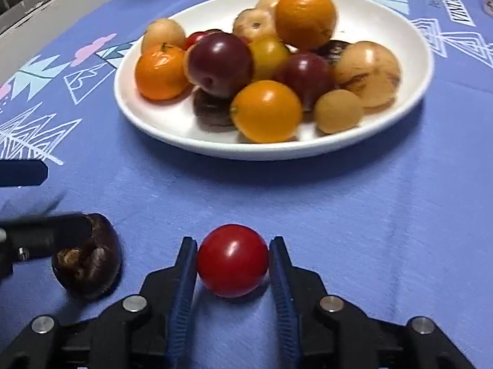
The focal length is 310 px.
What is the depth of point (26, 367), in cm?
5.1
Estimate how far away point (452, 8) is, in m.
0.306
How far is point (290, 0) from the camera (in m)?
0.184
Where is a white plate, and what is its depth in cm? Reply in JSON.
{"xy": [171, 123], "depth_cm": 21.5}
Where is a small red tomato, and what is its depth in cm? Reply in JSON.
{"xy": [234, 255], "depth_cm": 11.3}
